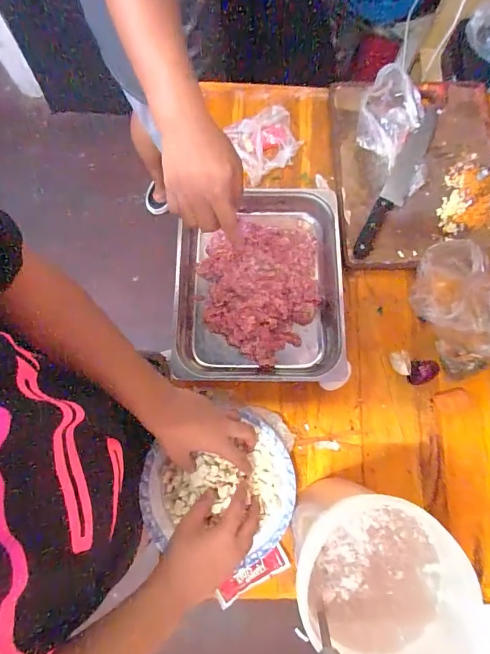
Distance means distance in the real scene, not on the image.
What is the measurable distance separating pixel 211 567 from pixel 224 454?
0.13 metres

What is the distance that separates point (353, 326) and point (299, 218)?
0.21 m

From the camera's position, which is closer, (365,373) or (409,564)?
(409,564)

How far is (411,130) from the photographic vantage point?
664 mm

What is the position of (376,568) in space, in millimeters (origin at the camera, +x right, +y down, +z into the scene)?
(141, 259, 406)

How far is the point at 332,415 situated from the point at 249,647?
45.07 inches

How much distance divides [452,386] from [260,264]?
35.7cm

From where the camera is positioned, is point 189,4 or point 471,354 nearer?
point 471,354

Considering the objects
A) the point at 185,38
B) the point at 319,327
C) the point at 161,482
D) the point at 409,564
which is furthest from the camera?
the point at 185,38

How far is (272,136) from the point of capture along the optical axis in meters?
0.69

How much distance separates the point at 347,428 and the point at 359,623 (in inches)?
9.74

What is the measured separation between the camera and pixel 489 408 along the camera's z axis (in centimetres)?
58.4

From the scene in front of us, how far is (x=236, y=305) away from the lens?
601 mm

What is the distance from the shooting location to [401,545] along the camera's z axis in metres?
0.41

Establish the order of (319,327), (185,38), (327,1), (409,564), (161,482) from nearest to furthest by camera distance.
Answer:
(409,564), (161,482), (319,327), (327,1), (185,38)

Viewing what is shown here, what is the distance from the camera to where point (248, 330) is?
59.0 centimetres

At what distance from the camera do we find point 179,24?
134.0 centimetres

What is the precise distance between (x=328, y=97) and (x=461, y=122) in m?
0.24

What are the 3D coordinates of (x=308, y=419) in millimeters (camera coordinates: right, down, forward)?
(98, 144, 588)

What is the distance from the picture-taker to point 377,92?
0.67 metres

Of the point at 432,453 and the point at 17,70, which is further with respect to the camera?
the point at 17,70

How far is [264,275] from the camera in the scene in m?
0.61

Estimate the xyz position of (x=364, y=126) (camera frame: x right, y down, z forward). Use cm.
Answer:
(20.6, -34.5, 65.4)
